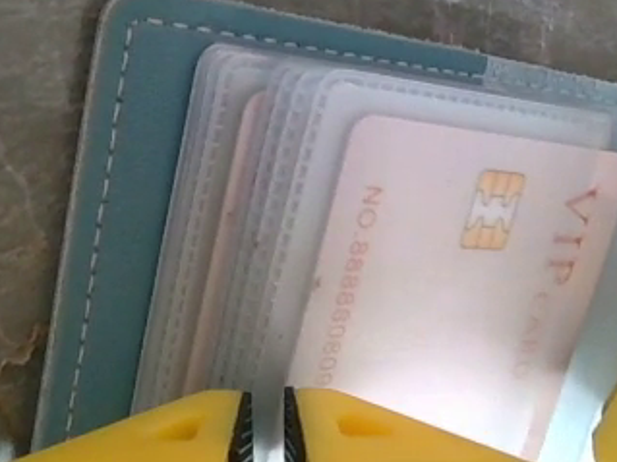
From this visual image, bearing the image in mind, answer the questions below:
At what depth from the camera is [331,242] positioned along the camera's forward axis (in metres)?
0.094

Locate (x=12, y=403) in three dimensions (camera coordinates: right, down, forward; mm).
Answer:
(-37, 21, 94)

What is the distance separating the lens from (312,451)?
7.6cm

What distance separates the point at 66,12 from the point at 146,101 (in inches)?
0.52

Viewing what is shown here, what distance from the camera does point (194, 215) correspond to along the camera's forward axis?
0.290 ft

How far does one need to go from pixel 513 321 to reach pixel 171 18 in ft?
0.221

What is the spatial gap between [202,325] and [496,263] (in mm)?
44

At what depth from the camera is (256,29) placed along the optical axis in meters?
0.091

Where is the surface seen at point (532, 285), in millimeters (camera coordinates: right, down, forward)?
(33, 8, 116)

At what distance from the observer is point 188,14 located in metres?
0.086

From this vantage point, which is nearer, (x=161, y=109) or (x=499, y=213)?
(x=161, y=109)

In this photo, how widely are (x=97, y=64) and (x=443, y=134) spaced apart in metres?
0.044

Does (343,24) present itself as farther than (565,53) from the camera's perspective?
No

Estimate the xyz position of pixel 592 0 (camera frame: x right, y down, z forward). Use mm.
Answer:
(47, -38, 125)

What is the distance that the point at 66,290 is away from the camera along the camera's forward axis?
0.294ft

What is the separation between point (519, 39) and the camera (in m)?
0.119

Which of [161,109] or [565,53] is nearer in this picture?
[161,109]

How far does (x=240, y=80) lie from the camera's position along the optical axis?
8.5cm

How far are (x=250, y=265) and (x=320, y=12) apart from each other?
1.36 inches

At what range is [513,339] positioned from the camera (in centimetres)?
11.8

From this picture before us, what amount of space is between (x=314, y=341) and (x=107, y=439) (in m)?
0.030
